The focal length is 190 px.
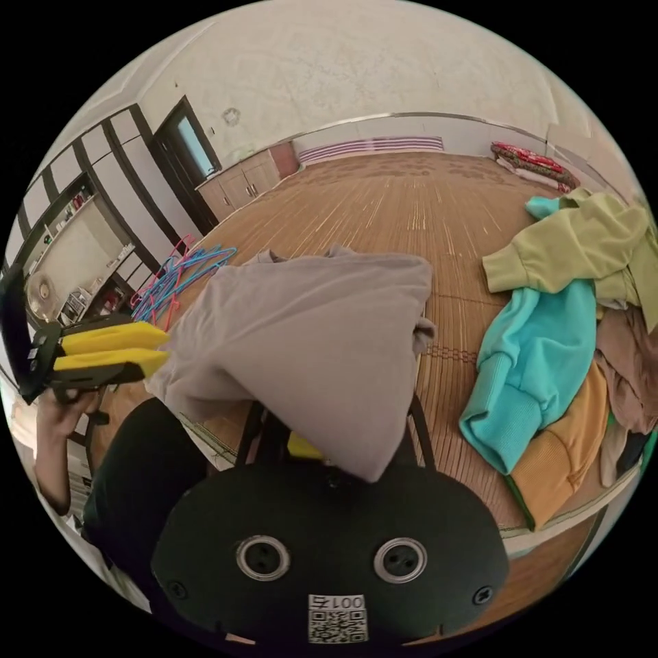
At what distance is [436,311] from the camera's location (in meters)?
0.231

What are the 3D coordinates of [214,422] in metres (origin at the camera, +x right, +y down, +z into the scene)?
(-0.154, 0.115, 0.213)

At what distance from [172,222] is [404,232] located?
10.958 feet

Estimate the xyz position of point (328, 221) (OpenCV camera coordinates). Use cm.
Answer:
(-0.8, -30.2, 46.4)

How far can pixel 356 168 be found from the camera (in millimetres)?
903

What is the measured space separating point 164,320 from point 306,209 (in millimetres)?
573

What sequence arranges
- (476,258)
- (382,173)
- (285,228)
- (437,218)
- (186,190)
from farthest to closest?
(186,190)
(382,173)
(285,228)
(437,218)
(476,258)

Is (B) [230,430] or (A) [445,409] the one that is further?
(B) [230,430]

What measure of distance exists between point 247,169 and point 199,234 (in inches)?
71.49

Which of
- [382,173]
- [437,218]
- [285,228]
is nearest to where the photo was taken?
[437,218]

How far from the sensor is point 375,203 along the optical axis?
1.576ft

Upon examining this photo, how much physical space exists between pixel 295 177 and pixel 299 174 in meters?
0.126

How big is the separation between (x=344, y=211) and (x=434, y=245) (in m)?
0.297

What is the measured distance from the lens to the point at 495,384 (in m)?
0.124

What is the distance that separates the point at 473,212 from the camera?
1.199 feet

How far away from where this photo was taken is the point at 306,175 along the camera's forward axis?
1123 mm

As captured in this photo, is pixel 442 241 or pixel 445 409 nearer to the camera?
pixel 445 409

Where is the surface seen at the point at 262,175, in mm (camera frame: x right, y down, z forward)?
(-610, -1421, 1307)

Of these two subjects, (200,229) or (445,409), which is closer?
(445,409)

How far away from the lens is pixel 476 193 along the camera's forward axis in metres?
0.440

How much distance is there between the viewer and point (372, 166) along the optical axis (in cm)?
85.1

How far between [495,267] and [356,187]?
637mm

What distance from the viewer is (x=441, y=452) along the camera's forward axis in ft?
0.467
